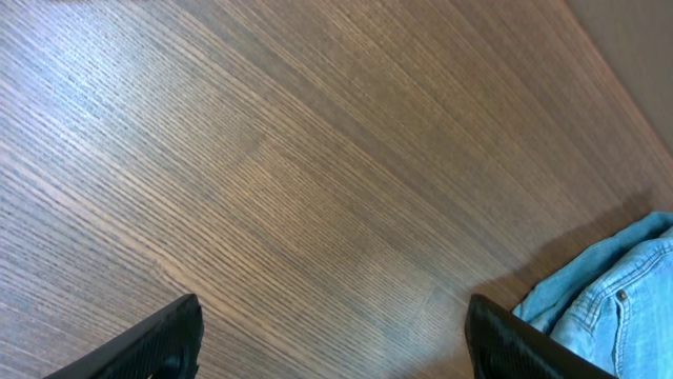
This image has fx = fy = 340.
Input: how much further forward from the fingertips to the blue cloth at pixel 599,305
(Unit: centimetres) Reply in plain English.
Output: The remaining forward travel before the fingers are even with the blue cloth at pixel 599,305 is 14.5 cm.
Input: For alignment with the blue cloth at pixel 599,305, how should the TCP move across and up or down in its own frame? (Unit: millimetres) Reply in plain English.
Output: To center the blue cloth at pixel 599,305 on the tool axis, the gripper moves 223 mm right and 143 mm down.
